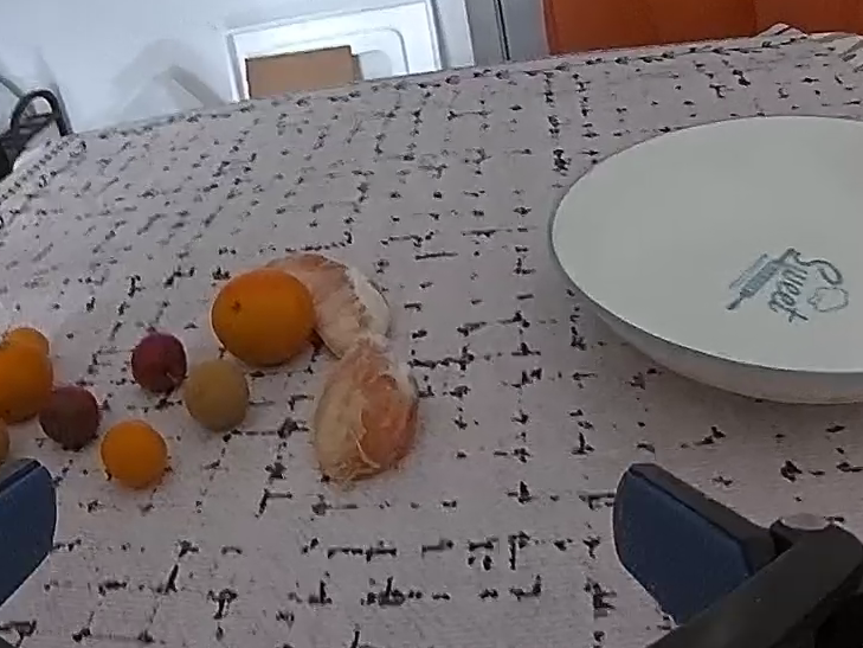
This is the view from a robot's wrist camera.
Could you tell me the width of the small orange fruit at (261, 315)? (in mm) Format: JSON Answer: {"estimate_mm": 42}
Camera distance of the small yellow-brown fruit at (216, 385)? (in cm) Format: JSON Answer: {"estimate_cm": 33.5}
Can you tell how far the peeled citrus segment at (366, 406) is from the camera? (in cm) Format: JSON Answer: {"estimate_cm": 30.5}
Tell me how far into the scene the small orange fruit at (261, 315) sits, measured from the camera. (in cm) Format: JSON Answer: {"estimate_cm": 35.9}
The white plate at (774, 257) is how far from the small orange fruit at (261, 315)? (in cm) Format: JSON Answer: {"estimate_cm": 22.0}
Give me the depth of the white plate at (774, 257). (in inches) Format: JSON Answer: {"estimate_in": 13.7}
